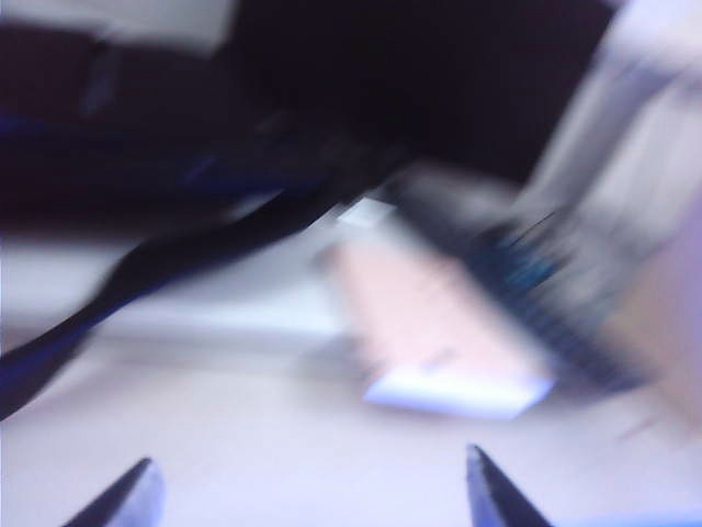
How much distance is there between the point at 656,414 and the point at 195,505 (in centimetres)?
64.1

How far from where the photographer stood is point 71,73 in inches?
17.09

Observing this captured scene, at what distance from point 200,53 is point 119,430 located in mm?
401

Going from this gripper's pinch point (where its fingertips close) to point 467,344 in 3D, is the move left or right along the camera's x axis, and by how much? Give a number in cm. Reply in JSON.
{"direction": "right", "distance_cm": 11.2}

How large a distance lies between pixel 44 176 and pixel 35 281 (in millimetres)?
77

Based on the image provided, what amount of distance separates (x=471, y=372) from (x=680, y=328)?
431 mm

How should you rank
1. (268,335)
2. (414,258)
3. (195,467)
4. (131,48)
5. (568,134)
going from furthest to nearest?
1. (568,134)
2. (414,258)
3. (131,48)
4. (268,335)
5. (195,467)

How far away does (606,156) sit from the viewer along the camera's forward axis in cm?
95.7

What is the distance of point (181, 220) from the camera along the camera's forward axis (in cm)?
36.1

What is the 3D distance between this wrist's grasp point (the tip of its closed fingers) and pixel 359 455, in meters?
0.326

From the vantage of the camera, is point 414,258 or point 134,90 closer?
point 134,90

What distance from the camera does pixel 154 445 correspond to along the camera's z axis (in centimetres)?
33.0

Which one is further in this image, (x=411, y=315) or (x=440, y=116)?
(x=440, y=116)

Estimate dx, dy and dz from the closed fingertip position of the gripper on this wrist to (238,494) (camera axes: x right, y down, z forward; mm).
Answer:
(-70, 111, 230)

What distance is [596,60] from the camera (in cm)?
75.2

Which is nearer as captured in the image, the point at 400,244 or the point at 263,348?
the point at 263,348

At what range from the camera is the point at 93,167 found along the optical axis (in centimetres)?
32.8

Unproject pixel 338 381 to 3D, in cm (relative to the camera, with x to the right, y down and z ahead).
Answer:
(-2.1, 11.0, 46.8)

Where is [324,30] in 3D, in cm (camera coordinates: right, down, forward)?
(-4.6, -29.6, 63.1)

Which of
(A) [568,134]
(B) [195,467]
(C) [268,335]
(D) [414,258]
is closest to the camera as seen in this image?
(B) [195,467]

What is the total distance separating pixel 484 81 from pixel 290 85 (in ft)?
0.924

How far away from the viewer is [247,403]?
0.397m

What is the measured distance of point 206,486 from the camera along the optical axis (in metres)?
0.320

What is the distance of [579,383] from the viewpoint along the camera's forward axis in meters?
0.511

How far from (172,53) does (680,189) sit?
79.6cm

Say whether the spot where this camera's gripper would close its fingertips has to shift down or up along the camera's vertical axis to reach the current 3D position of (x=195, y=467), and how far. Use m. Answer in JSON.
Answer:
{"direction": "down", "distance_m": 0.095}

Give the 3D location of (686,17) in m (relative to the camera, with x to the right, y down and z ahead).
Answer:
(0.593, -0.451, 0.902)
